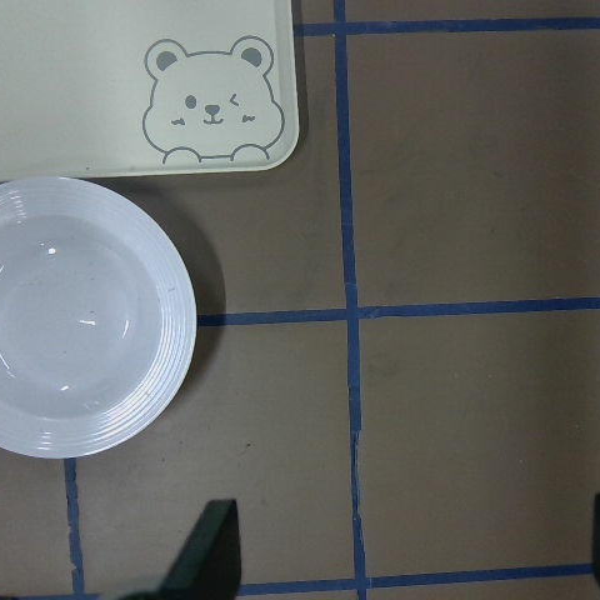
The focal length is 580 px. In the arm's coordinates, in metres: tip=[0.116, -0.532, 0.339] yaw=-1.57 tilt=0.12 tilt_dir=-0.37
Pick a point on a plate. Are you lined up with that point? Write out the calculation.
Plate: at (81, 309)
Going straight down, the gripper lands at: (367, 369)
Offset right in the image ≈ -0.237 m
Offset up in the image ≈ 0.058 m
Image right, in the arm's axes = (cos(yaw), sin(yaw)) = (cos(-1.57), sin(-1.57)) = (0.001, -1.000)
Image up, in the arm's axes = (-sin(yaw), cos(yaw)) = (1.000, 0.001)
Move = offset right · image right + offset up · image up = -0.237 · (0.001, -1.000) + 0.058 · (1.000, 0.001) = (0.058, 0.237) m
Goal = tip + move = (0.116, -0.532) + (0.058, 0.237) = (0.174, -0.295) m
Distance to move = √(0.058² + 0.237²) = 0.244 m
Lined up (within 0.02 m)? 0.244 ≥ 0.02, so no
